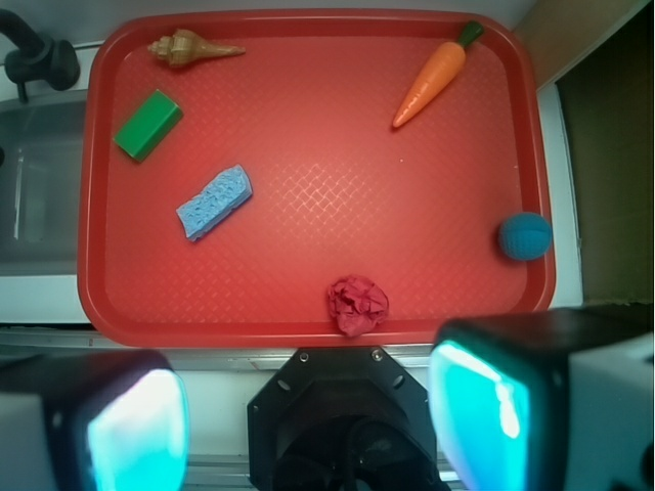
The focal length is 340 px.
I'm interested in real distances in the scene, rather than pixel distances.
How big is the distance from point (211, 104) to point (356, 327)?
234mm

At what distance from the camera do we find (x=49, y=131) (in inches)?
12.27

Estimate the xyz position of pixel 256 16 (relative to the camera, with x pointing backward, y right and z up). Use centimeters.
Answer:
(-29.4, -4.9, 21.1)

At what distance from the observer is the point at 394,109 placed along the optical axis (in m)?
0.305

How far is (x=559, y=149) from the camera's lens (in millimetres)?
311

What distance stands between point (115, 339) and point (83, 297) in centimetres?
4.5

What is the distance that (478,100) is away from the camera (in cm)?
30.7

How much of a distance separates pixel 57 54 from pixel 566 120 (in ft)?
1.599

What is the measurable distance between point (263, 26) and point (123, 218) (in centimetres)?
21.6

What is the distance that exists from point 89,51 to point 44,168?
124 mm

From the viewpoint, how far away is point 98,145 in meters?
0.293

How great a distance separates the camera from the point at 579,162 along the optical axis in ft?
0.983

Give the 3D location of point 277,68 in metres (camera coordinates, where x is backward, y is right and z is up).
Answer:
(-0.306, -0.031, 0.169)

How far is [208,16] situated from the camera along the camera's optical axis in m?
0.294

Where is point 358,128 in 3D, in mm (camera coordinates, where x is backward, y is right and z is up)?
(-303, 43, 110)

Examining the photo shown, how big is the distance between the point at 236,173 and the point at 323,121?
0.092m

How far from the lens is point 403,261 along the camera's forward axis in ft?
0.967

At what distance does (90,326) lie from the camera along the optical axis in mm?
298
